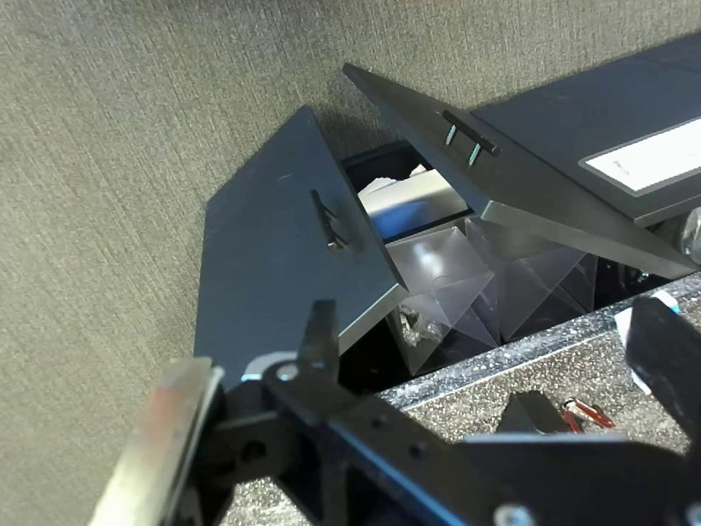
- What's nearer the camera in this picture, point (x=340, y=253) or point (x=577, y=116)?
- Point (x=340, y=253)
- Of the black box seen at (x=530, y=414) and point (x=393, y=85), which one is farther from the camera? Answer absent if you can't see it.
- Point (x=393, y=85)
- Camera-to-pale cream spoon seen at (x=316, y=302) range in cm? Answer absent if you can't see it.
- absent
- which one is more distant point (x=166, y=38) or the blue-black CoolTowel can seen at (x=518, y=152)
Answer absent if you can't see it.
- absent
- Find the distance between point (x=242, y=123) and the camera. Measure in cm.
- Approx. 121.8 cm
